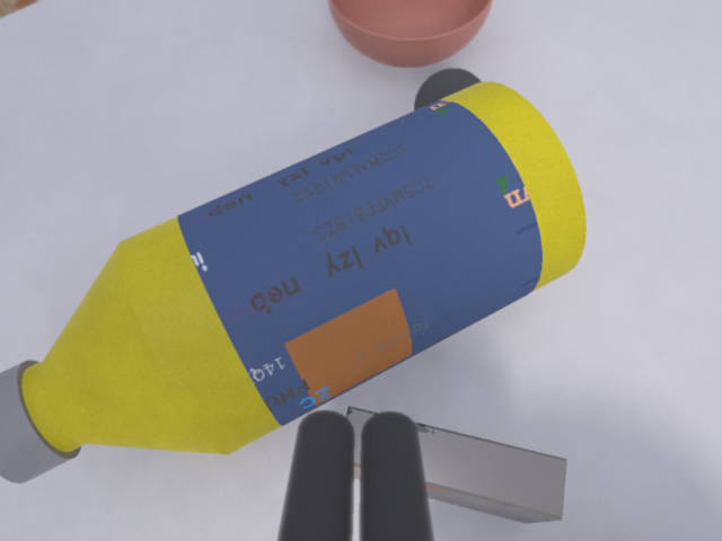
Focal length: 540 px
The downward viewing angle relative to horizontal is 64°.
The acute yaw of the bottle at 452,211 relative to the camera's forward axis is 66°.
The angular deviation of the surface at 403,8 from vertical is 90°.
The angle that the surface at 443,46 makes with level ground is 83°.
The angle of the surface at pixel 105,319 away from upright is 58°.
